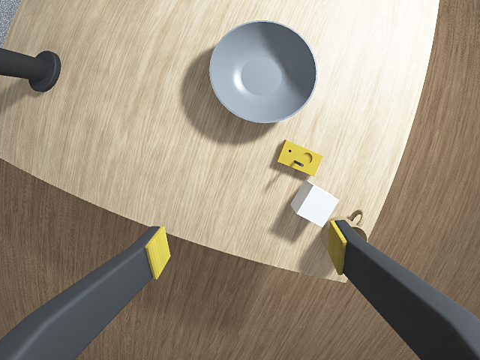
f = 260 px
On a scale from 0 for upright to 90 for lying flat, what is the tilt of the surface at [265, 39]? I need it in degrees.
Approximately 41 degrees.
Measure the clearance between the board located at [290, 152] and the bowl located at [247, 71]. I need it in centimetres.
Approximately 4.8 cm.
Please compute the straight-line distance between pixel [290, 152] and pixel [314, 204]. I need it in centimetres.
Approximately 10.0 cm.
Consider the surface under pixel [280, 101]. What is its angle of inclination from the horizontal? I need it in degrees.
Approximately 42 degrees.
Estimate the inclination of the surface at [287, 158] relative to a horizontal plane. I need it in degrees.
Approximately 0 degrees.
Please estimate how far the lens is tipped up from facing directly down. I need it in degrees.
Approximately 11 degrees.
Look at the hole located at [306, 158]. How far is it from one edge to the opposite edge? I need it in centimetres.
Approximately 2.1 cm.
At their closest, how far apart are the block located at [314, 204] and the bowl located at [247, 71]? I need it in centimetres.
Approximately 12.0 cm.
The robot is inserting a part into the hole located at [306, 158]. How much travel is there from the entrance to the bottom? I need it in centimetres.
Approximately 0.5 cm.
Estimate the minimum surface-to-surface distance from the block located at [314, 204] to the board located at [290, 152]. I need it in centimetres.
Approximately 1.2 cm.
